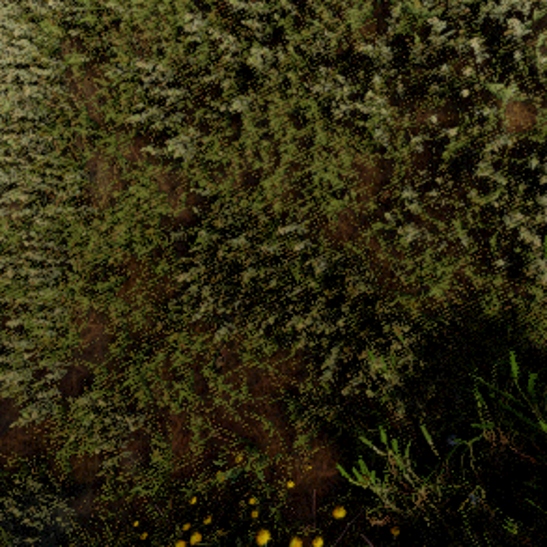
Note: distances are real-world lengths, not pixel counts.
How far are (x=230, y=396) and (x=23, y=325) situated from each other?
102 cm

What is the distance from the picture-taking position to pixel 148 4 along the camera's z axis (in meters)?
2.24

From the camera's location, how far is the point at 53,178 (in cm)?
263

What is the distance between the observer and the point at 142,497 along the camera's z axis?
2.49m

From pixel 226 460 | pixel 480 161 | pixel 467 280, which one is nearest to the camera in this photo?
pixel 480 161

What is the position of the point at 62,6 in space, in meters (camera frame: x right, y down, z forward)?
(-0.85, -1.07, 2.40)

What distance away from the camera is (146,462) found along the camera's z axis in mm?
2524

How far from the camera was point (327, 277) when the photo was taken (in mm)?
2217

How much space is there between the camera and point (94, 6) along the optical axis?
7.33 ft

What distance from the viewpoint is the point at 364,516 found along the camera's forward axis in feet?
7.05

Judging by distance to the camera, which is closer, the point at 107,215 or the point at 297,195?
the point at 297,195

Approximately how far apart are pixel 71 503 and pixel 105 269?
101cm

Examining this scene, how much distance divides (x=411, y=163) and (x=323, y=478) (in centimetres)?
120

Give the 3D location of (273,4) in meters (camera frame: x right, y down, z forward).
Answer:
(0.00, -0.91, 2.01)

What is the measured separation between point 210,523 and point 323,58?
1.79m

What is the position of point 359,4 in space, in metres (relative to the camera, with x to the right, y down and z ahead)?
(0.29, -0.92, 2.03)

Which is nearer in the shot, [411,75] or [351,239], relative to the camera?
[411,75]

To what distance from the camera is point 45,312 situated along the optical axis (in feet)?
8.80

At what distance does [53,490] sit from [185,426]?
713 mm

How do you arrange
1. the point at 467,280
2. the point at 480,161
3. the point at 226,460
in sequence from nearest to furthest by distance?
the point at 480,161 → the point at 467,280 → the point at 226,460

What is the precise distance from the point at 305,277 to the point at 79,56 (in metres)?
1.30

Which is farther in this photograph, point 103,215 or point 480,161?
point 103,215

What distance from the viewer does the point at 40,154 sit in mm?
2552
